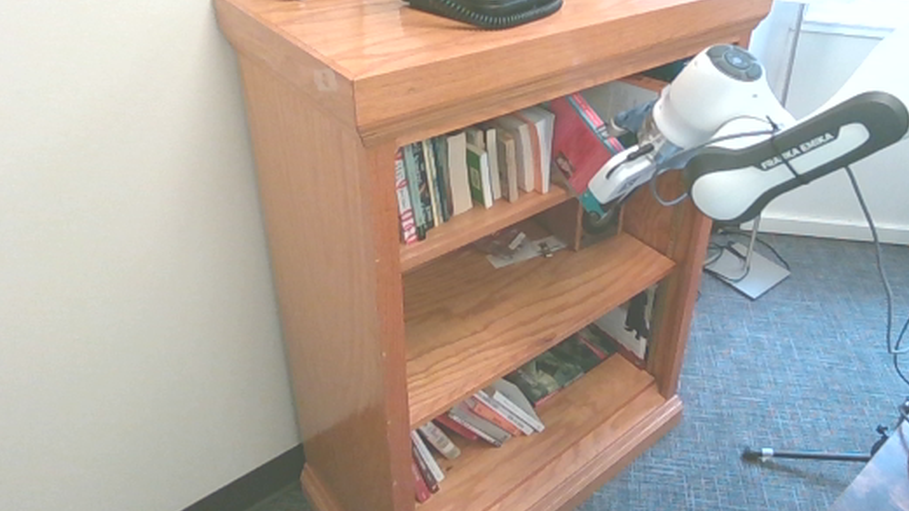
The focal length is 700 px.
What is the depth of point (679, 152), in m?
0.907
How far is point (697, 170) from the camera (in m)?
0.803
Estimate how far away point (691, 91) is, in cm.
84.3
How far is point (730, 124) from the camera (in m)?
0.848
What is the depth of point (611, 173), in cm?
91.3
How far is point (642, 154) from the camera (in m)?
0.917
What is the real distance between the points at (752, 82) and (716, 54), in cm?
5.4
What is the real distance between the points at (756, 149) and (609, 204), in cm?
34.5
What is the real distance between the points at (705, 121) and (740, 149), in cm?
8.2
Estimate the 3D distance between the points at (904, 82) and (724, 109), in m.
0.210
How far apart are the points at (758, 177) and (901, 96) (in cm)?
16.0
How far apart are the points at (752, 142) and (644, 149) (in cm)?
15.5
